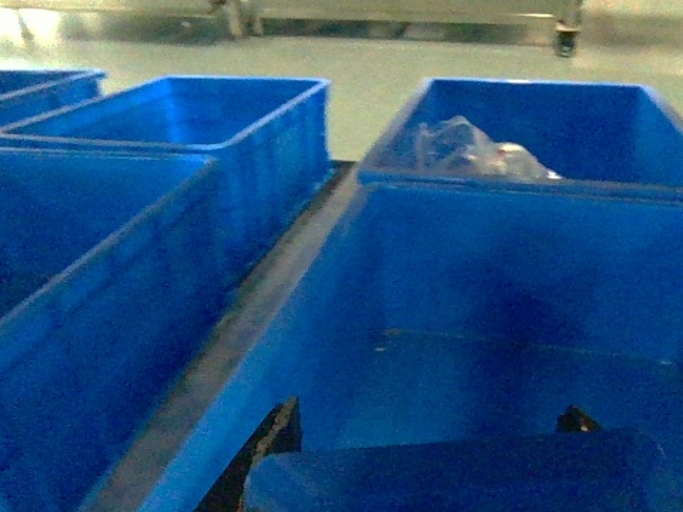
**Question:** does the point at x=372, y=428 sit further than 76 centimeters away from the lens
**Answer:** No.

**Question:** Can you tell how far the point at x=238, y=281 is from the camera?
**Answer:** 70.3 centimeters.

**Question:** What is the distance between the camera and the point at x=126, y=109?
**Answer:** 96.0 centimeters.

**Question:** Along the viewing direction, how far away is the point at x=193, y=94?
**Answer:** 107.0 centimeters.

